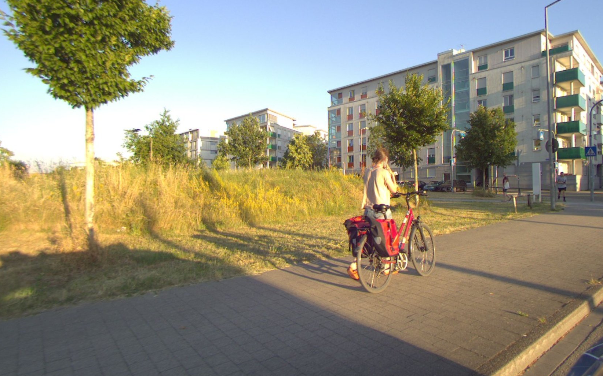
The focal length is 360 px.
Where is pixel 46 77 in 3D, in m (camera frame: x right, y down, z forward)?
(-3.58, -1.49, 5.05)

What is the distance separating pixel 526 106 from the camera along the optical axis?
43505mm

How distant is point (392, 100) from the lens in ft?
48.6

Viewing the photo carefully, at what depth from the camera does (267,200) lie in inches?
501

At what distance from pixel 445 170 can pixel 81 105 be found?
52.1m

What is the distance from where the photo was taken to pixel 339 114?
2650 inches

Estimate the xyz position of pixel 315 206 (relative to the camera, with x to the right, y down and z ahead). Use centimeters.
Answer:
(46, 59, 1235)

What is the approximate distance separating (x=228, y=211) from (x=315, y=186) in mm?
5268

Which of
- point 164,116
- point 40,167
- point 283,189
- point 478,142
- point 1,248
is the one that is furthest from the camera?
point 164,116

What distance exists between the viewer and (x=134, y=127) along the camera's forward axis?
21.5 meters

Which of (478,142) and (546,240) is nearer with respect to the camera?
(546,240)

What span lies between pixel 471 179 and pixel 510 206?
3722 cm

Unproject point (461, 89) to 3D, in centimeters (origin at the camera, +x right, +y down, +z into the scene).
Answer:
(2210, -1317, 4984)

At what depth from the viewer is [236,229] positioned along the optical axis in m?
9.62

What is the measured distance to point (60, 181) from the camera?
8899 millimetres

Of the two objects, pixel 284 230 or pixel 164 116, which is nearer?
pixel 284 230

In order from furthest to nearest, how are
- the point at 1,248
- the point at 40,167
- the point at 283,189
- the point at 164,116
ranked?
the point at 164,116 > the point at 283,189 > the point at 40,167 > the point at 1,248

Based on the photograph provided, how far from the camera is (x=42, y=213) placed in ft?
24.7

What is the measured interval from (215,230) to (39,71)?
5.15 metres

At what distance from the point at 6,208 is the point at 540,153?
49202mm

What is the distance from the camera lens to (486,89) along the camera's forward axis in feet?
154

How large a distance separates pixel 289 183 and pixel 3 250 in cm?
1006
